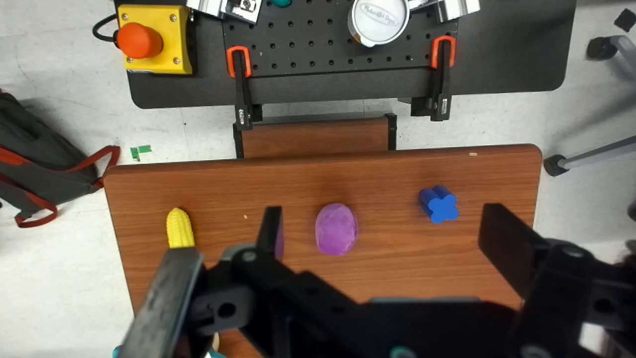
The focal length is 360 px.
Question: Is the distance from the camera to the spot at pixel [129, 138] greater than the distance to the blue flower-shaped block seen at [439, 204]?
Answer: yes

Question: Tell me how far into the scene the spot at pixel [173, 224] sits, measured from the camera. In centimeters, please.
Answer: 49

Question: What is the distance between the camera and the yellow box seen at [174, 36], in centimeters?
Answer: 42

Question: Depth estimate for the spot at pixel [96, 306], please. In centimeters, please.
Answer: 139

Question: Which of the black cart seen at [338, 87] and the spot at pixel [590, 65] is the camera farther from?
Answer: spot at pixel [590, 65]

